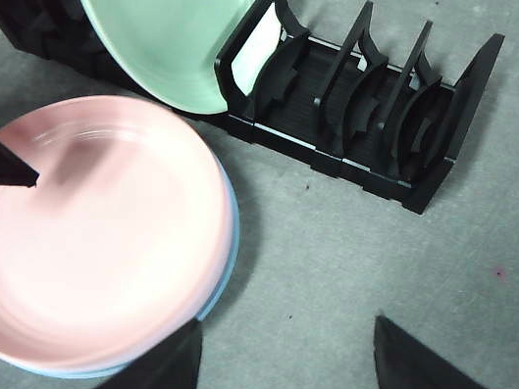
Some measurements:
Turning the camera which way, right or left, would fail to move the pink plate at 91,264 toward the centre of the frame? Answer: right
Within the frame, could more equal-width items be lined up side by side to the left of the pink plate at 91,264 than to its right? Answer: no
